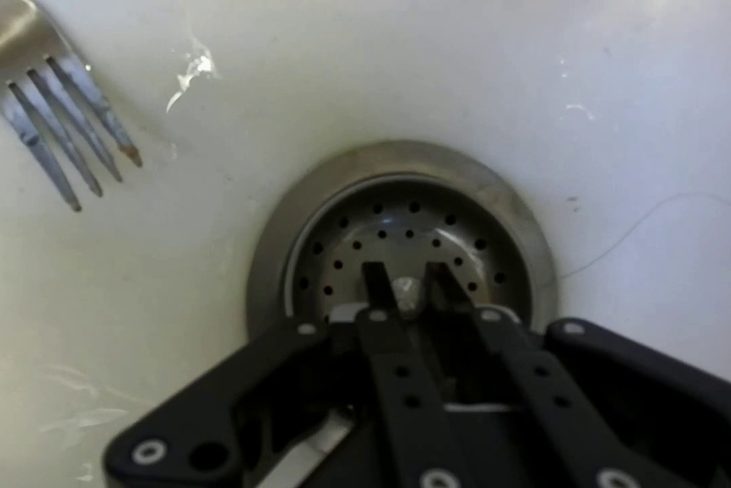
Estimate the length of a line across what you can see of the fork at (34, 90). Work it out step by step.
Actual span ≈ 2.8 cm
Opposite edges: (2, 115), (82, 55)
Span in the image = sqrt((82 - 2)^2 + (115 - 55)^2) = 100 px
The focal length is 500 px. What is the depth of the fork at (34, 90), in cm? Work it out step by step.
Depth = focal length * actual span / span in the image = 500 * 2.8 / 100 = 14.0 cm
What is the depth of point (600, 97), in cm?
17.9
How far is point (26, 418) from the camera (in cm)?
14.1
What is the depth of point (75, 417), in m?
0.144
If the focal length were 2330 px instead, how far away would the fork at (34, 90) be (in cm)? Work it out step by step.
Depth = focal length * actual span / span in the image = 2330 * 2.8 / 100 = 65.2 cm
